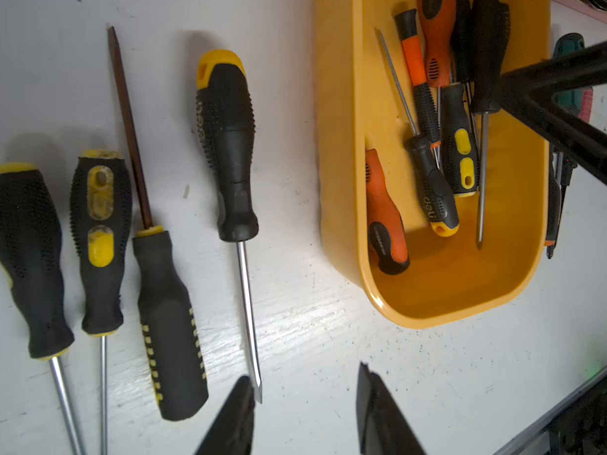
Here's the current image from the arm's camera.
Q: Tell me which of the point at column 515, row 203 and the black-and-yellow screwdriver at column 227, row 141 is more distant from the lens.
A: point at column 515, row 203
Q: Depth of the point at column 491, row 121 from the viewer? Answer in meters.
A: 0.25
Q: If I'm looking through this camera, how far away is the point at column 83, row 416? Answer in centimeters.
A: 18
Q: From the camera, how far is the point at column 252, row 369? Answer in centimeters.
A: 21
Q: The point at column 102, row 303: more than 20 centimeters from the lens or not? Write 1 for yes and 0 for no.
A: 0
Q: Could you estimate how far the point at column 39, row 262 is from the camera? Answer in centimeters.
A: 14
